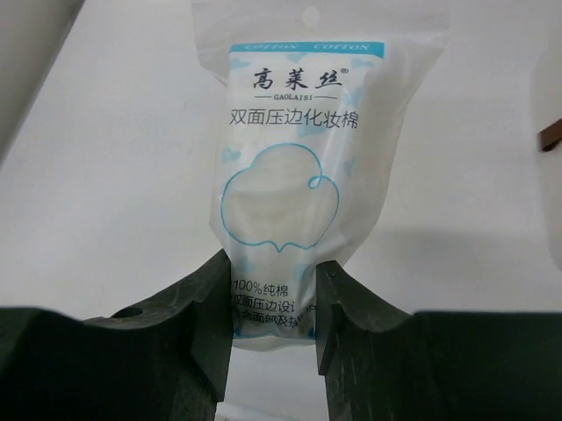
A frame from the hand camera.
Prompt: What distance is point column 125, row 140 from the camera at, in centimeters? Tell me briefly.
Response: Point column 125, row 140 sits 51.9 cm from the camera.

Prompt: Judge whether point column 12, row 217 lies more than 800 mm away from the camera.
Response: no

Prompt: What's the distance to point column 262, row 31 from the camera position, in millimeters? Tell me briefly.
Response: In camera coordinates, point column 262, row 31 has a depth of 135 mm.

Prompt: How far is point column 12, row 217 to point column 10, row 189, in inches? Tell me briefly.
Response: The distance of point column 12, row 217 from point column 10, row 189 is about 2.2 in.

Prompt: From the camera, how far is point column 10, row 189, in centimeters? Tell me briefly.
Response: Point column 10, row 189 is at a depth of 53.3 cm.

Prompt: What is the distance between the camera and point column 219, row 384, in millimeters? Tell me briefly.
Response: In camera coordinates, point column 219, row 384 has a depth of 103 mm.

